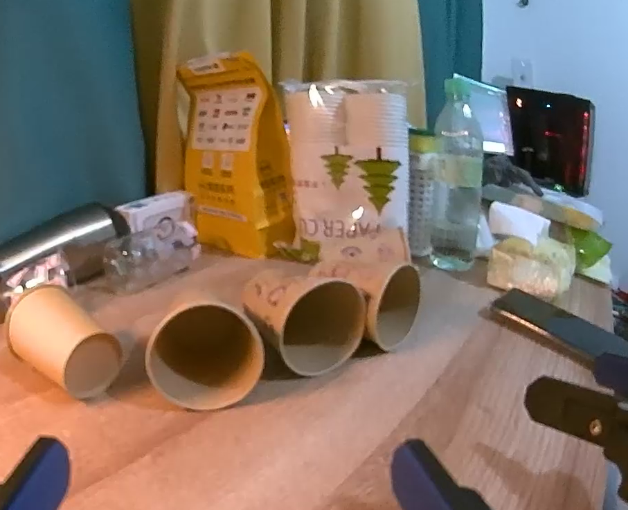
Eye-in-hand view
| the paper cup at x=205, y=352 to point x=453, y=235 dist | 353 millimetres |
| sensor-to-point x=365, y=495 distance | 198 millimetres |
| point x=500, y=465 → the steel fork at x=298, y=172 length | not in frame |
